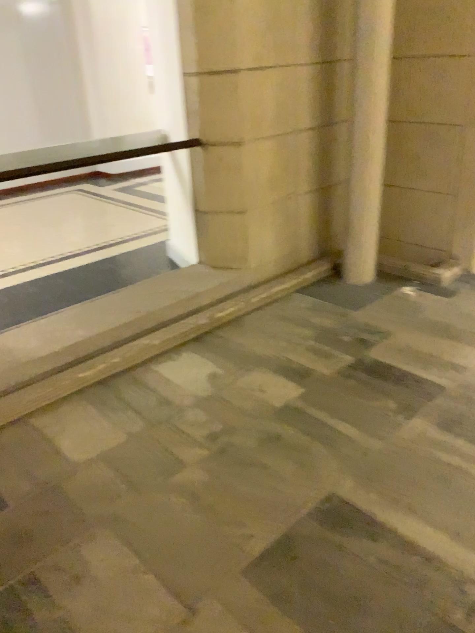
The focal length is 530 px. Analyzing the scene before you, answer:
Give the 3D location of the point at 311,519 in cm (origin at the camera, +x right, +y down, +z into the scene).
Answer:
(25, 69, 173)

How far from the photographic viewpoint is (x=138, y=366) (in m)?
2.67

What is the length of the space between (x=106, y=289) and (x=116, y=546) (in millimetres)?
2563

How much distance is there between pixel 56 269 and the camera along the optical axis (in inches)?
160

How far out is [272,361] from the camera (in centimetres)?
266

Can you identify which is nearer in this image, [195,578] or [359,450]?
[195,578]

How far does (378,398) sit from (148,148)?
2.01 m

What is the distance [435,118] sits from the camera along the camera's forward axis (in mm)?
3354

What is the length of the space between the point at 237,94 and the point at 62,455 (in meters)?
2.15

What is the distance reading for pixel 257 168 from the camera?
3215mm

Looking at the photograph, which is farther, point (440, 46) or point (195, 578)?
point (440, 46)

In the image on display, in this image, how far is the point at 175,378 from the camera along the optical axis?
2.56 meters

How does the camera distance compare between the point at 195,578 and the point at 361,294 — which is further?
the point at 361,294

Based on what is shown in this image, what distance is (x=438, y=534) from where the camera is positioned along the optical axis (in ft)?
5.41

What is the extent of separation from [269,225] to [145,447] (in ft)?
6.00

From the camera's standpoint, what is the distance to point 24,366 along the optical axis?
2549 millimetres

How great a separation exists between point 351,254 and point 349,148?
0.77 metres

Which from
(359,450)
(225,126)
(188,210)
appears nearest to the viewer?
(359,450)

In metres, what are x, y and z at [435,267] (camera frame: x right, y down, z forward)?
(1.36, -0.29, 3.61)

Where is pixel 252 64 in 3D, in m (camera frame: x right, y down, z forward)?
(0.09, -1.39, 2.99)

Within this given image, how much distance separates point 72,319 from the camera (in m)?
2.93

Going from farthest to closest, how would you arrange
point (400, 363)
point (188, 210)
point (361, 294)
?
1. point (188, 210)
2. point (361, 294)
3. point (400, 363)

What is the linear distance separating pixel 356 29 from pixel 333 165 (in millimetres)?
844
